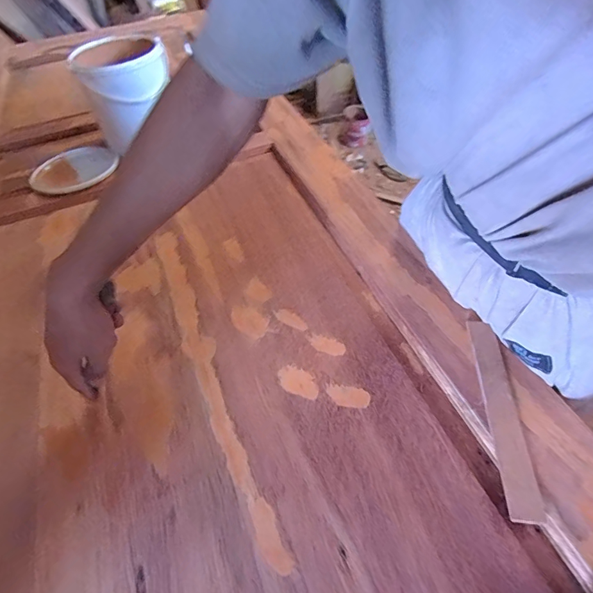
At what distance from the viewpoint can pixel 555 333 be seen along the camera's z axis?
41.8cm

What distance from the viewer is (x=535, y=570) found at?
1.197 feet

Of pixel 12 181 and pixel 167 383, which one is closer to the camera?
pixel 167 383

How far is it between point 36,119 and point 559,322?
1.236m

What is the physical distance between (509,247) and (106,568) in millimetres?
489

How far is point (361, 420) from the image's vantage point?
1.518 feet

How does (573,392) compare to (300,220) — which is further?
(300,220)

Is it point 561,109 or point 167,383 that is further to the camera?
point 167,383

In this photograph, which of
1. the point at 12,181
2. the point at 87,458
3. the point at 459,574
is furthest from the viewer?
the point at 12,181

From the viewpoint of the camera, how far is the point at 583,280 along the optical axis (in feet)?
1.043

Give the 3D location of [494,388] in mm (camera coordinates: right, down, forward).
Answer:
(231, 108, 465)

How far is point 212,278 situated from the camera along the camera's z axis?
0.626m

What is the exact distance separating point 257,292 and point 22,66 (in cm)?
133.9

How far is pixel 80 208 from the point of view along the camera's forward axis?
76.8 centimetres

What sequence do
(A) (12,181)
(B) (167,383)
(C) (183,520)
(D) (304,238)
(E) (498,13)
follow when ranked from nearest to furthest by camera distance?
(E) (498,13) → (C) (183,520) → (B) (167,383) → (D) (304,238) → (A) (12,181)

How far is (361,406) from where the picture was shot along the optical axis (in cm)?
47.4

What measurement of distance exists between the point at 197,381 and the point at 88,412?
13.6cm

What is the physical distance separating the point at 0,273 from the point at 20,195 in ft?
0.730

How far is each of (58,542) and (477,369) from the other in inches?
19.71

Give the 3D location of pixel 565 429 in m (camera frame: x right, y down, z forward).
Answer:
(0.294, 0.145, 0.437)

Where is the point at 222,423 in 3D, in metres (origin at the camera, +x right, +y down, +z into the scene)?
(-0.089, 0.152, 0.470)

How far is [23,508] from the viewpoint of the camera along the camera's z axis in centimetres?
42.6

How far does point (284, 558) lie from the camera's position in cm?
37.9
